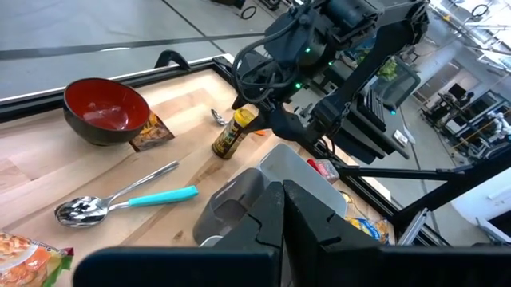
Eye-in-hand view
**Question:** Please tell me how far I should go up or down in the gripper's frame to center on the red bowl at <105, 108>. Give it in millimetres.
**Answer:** Move 28 millimetres down.

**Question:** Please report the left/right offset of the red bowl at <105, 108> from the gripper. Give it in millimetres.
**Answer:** Probably 254 millimetres left.

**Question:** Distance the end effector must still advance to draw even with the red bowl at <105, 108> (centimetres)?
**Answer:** Approximately 30.9 centimetres.

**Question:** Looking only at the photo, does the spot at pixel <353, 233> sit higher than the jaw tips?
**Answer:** No.

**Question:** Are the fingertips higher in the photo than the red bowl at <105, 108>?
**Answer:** No.

